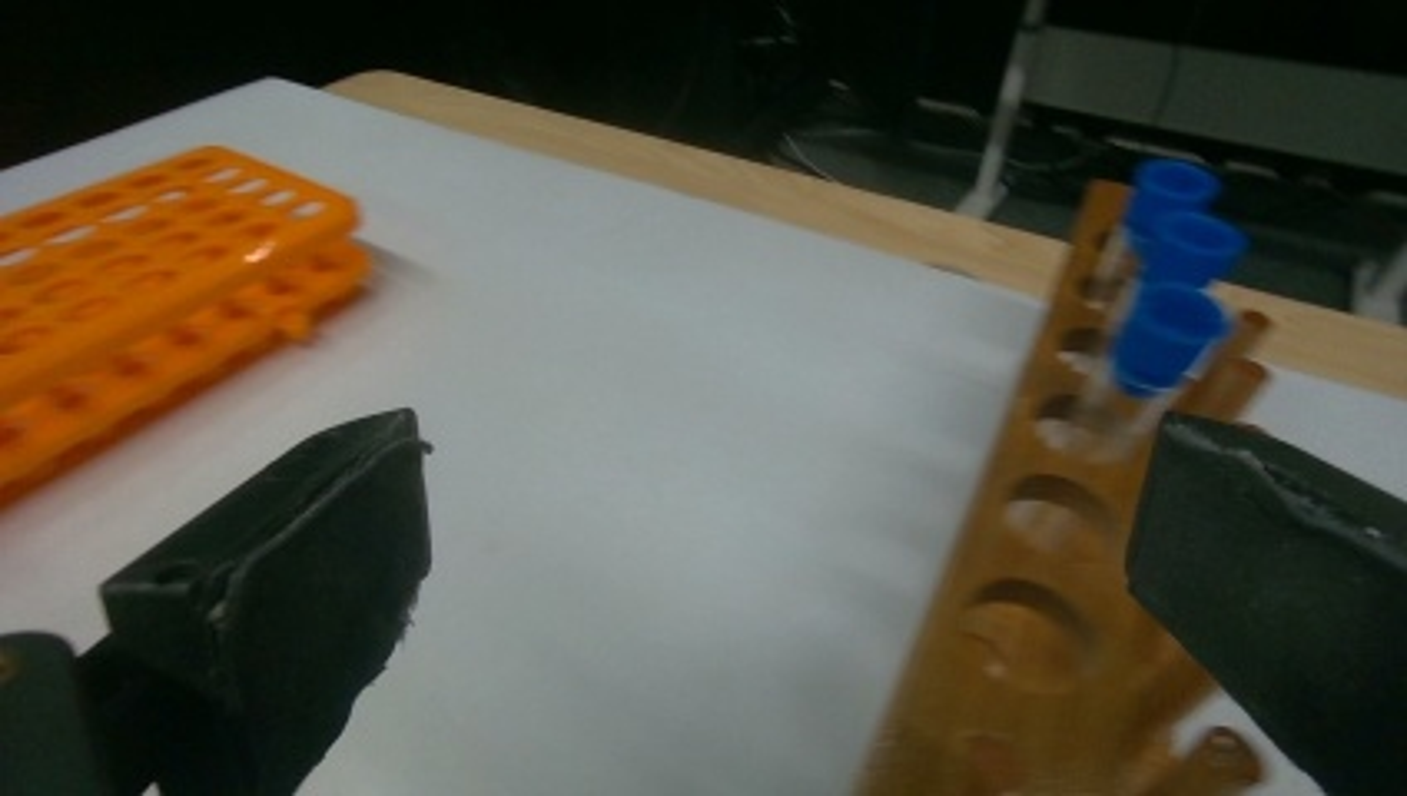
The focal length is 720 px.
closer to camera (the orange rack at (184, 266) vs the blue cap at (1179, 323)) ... blue cap
